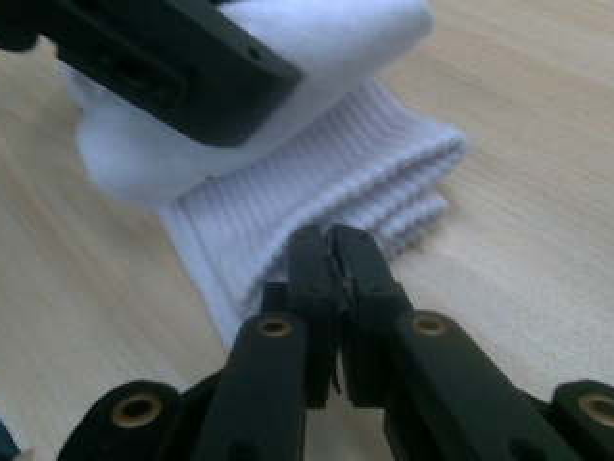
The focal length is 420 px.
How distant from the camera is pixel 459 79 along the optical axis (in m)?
0.135

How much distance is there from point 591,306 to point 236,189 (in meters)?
0.096

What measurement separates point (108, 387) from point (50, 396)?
0.069 ft

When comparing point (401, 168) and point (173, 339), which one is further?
point (173, 339)

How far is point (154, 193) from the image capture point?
0.335ft

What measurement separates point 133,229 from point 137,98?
8.0cm

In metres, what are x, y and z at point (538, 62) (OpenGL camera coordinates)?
(0.072, 0.052, -0.132)

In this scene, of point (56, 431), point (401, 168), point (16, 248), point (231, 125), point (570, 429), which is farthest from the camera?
point (16, 248)

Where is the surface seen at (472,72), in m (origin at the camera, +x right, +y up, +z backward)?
(0.053, 0.051, -0.135)

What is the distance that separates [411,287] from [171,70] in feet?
0.272

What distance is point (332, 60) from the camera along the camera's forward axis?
0.286ft

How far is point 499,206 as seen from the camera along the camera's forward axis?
0.393 feet

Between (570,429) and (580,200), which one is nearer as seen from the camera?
(570,429)

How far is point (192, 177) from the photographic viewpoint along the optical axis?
0.334 feet

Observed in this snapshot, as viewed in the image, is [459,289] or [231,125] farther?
[459,289]

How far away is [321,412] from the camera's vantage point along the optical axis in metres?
0.111

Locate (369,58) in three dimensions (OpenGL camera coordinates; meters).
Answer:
(0.013, 0.037, -0.090)

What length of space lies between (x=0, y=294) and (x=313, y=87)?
0.443ft

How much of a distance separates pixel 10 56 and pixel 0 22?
0.156 metres

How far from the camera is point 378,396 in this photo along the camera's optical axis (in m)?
0.074

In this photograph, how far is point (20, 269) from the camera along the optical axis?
0.146 meters

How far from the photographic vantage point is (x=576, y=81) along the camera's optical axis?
0.127 meters

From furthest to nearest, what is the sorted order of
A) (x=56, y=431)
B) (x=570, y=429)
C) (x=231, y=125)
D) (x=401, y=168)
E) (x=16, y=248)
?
(x=16, y=248), (x=56, y=431), (x=401, y=168), (x=231, y=125), (x=570, y=429)
